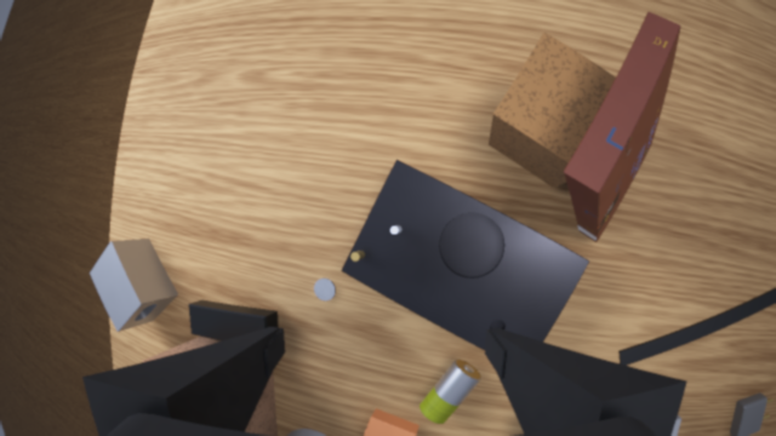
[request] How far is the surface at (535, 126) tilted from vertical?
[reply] 90 deg
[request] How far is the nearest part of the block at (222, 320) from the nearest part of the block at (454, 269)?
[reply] 85 mm
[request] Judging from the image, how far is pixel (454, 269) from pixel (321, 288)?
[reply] 115 mm
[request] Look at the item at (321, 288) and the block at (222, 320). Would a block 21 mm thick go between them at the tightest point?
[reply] yes
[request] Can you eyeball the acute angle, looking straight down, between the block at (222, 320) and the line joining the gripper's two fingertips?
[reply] 0 deg
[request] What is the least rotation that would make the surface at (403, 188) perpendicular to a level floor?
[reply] 90 deg
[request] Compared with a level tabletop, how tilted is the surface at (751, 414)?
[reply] 1 deg
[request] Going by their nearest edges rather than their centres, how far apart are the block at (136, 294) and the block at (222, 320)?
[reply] 35 mm
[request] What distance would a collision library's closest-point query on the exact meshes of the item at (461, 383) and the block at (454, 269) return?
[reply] 24 mm
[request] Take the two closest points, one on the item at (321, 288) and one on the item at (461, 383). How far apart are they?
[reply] 111 mm
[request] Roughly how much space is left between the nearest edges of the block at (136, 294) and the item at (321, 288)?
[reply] 163 mm
